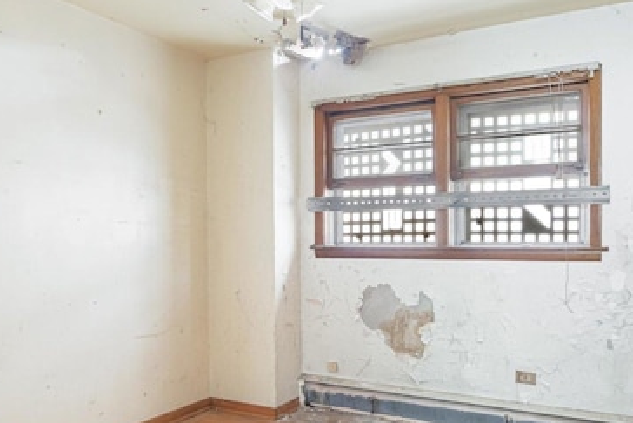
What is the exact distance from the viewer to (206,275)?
4.26 meters

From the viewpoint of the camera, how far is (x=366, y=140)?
4167 mm

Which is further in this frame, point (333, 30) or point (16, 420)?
point (333, 30)

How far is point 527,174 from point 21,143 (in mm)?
2947

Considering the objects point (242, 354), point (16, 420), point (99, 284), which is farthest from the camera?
point (242, 354)

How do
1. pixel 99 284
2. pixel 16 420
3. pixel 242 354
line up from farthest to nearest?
1. pixel 242 354
2. pixel 99 284
3. pixel 16 420

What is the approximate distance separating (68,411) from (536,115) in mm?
3358

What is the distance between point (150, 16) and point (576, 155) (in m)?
2.75

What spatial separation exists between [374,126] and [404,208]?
70 cm

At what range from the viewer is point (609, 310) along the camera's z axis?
3.17 meters

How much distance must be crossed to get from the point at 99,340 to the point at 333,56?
2.51 meters

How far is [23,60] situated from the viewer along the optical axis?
311 cm

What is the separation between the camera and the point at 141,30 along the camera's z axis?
3792 millimetres

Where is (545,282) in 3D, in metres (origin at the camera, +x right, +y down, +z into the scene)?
(1.42, 0.45, 3.36)

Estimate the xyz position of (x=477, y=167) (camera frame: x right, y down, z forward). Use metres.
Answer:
(1.08, -0.28, 3.68)

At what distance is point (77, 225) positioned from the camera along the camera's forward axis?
334cm

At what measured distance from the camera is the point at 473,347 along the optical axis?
140 inches

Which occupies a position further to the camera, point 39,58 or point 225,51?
point 225,51

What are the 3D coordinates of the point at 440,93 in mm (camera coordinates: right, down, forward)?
(840, -785, 3763)

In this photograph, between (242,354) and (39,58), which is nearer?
(39,58)

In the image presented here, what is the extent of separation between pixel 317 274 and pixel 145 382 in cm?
143

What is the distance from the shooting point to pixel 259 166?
4.08 m

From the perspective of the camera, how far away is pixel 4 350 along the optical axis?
9.50ft
